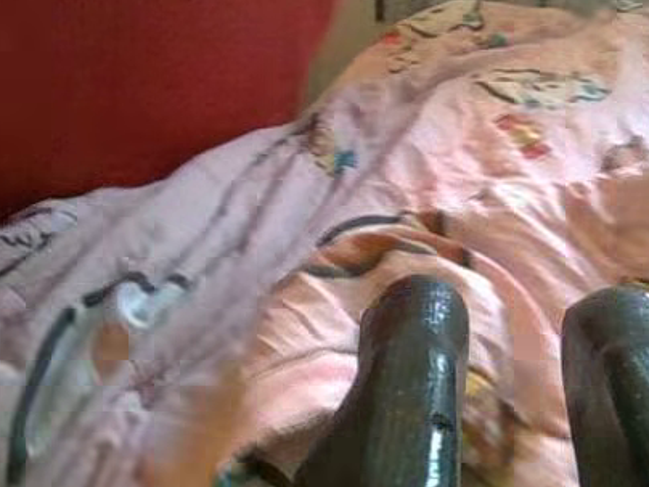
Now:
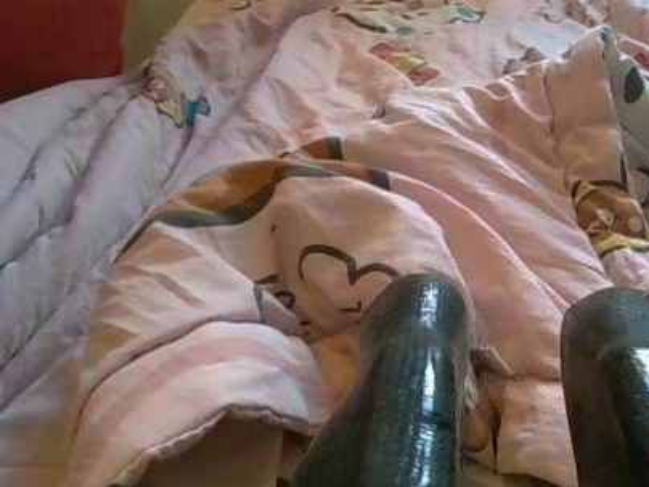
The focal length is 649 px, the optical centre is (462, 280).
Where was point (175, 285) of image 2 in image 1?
[306, 320]
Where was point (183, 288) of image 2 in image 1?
[311, 323]
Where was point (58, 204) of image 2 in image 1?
[237, 236]
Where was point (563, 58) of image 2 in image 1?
[639, 172]
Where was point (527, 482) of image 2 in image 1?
out of view
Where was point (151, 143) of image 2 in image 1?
[307, 189]
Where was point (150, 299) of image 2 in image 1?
[288, 327]
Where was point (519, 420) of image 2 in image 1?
[528, 461]
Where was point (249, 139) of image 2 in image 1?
[380, 195]
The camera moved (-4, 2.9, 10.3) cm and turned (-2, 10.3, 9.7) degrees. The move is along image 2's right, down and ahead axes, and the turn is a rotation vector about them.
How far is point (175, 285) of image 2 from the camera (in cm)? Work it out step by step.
Same point in image 1: (306, 320)
Lens distortion: small
Corrected for the turn = (306, 320) rotated by (2, -10.3, -9.7) degrees = (184, 337)
Disparity in y = 337 - 285 = 52 px
Pixels from centre = 337 - 280 = 57 px
Depth = (focal length × move down - pixels from centre × move ahead) / disparity = (649 × 2.9 - 57 × 10.3) / 52 = (1882.1 - 587.1) / 52 = 1295 / 52 = 24.9 cm
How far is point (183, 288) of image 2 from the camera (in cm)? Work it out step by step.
Same point in image 1: (311, 323)
Lens distortion: small
Corrected for the turn = (311, 323) rotated by (2, -10.3, -9.7) degrees = (191, 339)
Disparity in y = 339 - 288 = 51 px
Pixels from centre = 339 - 280 = 59 px
Depth = (focal length × move down - pixels from centre × move ahead) / disparity = (649 × 2.9 - 59 × 10.3) / 51 = (1882.1 - 607.7) / 51 = 1274.4 / 51 = 25.0 cm
